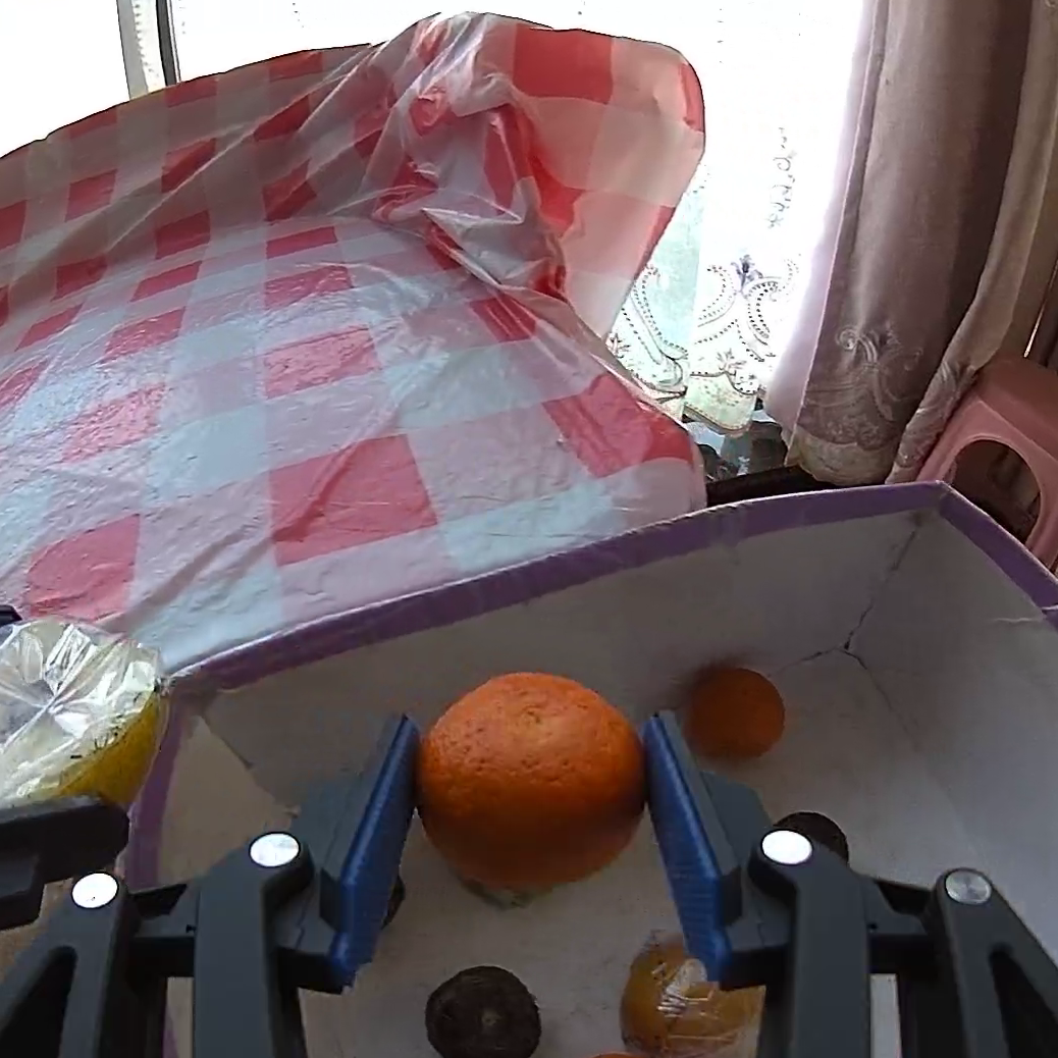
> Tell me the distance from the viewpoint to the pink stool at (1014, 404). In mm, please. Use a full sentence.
The pink stool at (1014, 404) has a depth from the camera of 745 millimeters.
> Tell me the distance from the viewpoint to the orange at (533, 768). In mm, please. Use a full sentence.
The orange at (533, 768) has a depth from the camera of 102 millimeters.
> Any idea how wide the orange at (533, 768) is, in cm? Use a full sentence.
Width-wise, the orange at (533, 768) comes in at 4.0 centimeters.
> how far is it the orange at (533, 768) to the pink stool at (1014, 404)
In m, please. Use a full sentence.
The real-world distance between the orange at (533, 768) and the pink stool at (1014, 404) is approximately 1.035 meters.
